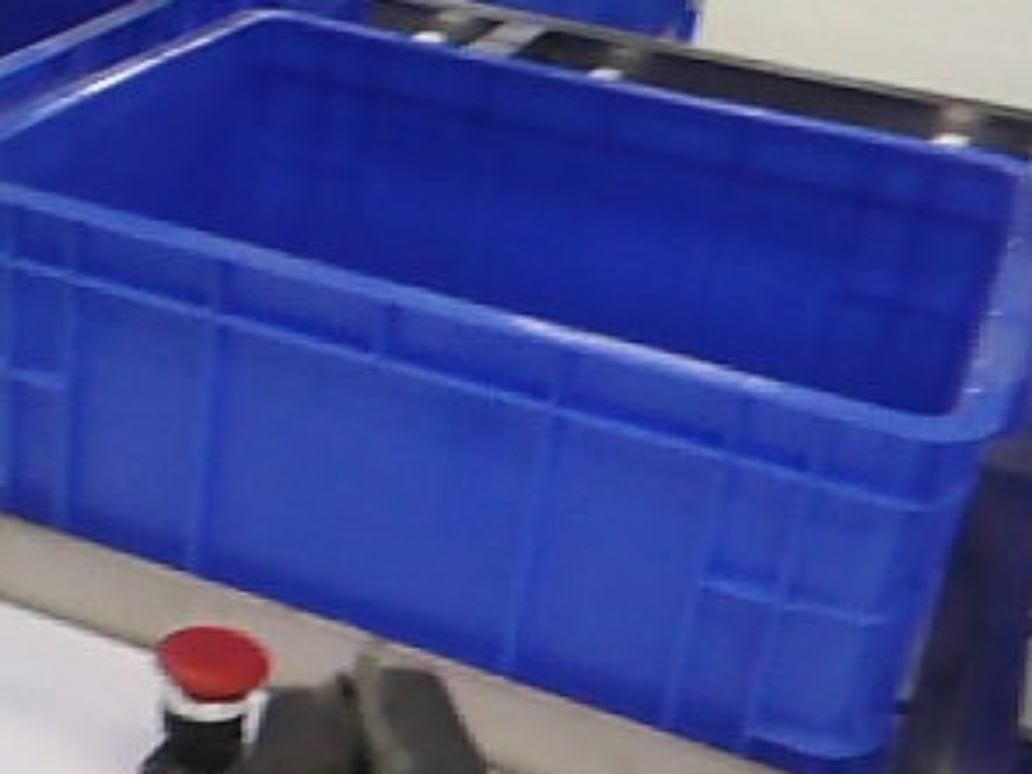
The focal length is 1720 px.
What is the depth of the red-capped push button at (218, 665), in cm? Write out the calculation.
Real size ~ 3.5 cm
Edge pixels: (162, 665), (271, 665)
Apparent size = 271 - 162 = 109 px
Depth = focal length * real size / apparent size = 1720 * 3.5 / 109 = 55.2 cm
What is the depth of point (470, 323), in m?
0.618
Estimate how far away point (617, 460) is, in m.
0.614
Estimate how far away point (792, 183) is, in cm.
86.0
